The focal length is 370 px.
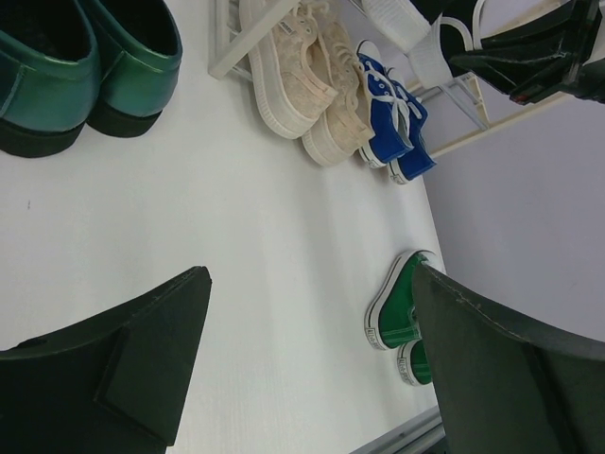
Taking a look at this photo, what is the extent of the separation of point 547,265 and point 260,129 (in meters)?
0.62

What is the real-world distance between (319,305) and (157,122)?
29.4cm

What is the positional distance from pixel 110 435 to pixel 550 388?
0.09m

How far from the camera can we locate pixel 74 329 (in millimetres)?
84

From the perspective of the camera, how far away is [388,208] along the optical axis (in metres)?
0.70

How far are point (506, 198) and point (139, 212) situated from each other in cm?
73.2

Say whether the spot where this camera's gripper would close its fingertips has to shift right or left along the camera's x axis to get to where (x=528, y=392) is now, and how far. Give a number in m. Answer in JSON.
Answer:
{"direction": "right", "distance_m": 0.040}

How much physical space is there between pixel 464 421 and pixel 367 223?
1.765 feet

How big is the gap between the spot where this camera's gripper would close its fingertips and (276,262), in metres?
0.31

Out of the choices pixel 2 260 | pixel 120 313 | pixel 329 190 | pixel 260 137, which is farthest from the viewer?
pixel 329 190

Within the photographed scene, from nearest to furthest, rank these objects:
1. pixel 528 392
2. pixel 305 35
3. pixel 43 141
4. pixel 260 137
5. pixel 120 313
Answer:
pixel 528 392 < pixel 120 313 < pixel 43 141 < pixel 305 35 < pixel 260 137

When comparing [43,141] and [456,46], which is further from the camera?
[456,46]

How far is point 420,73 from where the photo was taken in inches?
17.50

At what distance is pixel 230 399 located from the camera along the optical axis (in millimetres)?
358

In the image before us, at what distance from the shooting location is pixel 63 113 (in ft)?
0.87

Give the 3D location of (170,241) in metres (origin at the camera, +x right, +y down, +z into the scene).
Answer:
(-0.134, 0.014, 0.362)

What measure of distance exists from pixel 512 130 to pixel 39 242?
33.59 inches

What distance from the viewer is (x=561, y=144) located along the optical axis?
727 mm

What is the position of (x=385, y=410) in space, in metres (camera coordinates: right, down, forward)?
(0.111, 0.259, 0.521)

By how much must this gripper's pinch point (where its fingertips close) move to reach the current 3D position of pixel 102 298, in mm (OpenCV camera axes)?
(-170, 39, 154)

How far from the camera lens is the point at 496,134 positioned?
81.0cm

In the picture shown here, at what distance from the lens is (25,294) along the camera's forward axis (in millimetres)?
267

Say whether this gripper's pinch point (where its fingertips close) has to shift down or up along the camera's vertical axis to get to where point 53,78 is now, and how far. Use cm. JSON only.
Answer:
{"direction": "up", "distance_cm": 11.7}

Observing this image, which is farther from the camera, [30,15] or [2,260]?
[30,15]

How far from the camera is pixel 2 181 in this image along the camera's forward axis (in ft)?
0.91

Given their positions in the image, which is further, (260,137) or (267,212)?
(260,137)

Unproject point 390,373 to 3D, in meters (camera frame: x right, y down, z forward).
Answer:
(0.127, 0.220, 0.556)
